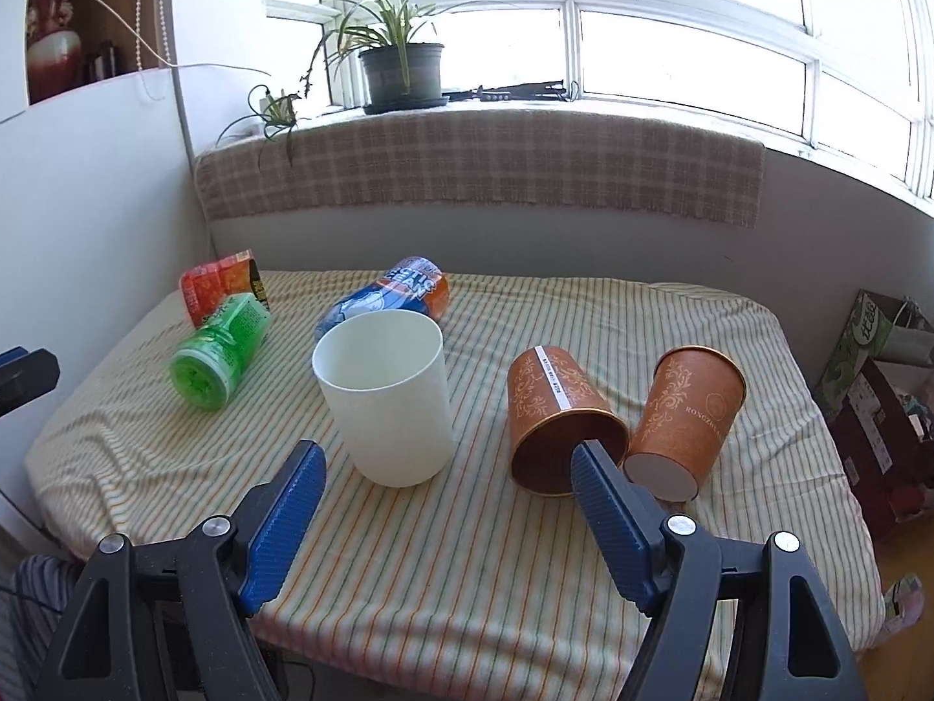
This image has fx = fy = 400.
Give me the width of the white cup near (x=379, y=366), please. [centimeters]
6.5 centimeters or so.
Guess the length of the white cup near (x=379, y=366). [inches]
I'd guess 4.2 inches.
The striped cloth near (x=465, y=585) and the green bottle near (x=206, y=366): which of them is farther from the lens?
The green bottle, I'd say.
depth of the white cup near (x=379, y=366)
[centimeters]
Estimated at 25.3 centimeters.
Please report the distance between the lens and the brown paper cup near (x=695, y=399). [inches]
It's 7.8 inches away.
